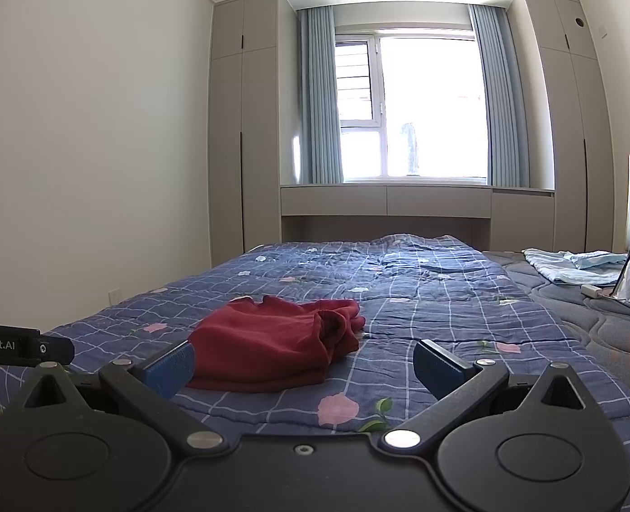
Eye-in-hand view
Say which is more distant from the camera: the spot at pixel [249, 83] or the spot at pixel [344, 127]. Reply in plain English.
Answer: Farther: the spot at pixel [344, 127]
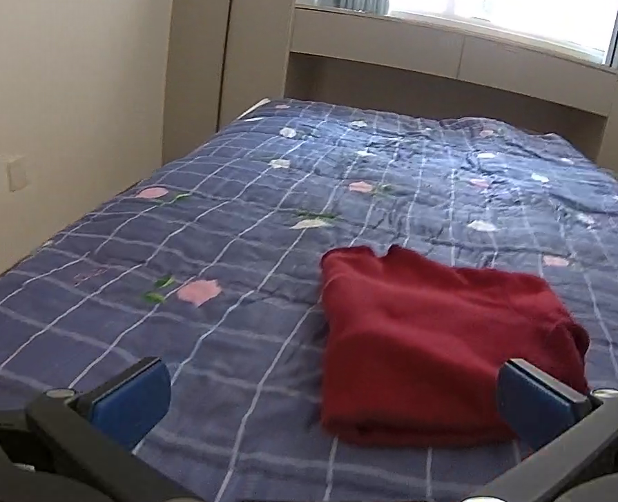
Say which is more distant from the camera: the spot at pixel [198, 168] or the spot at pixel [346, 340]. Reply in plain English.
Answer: Farther: the spot at pixel [198, 168]
